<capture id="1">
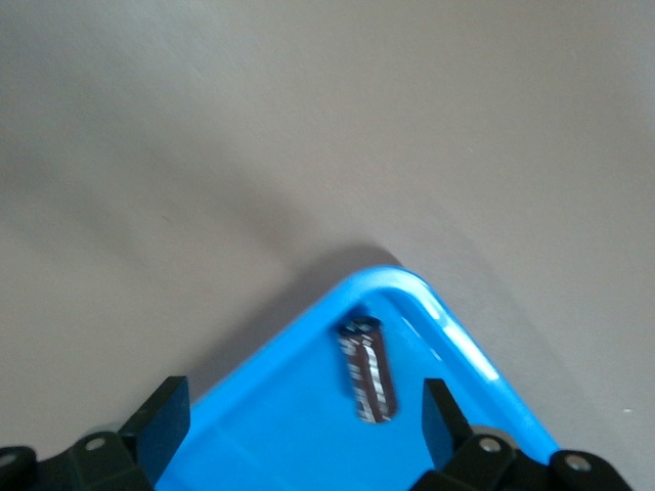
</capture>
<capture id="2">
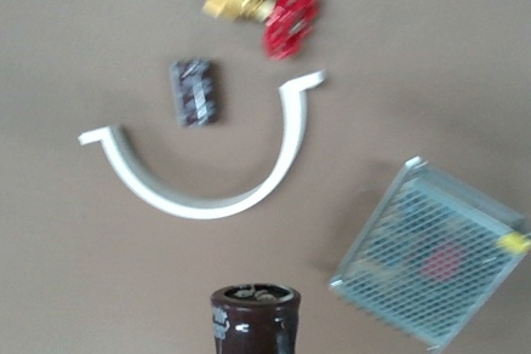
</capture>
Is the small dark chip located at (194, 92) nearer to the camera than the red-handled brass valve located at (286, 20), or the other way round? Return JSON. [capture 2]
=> {"value": "red-handled brass valve"}
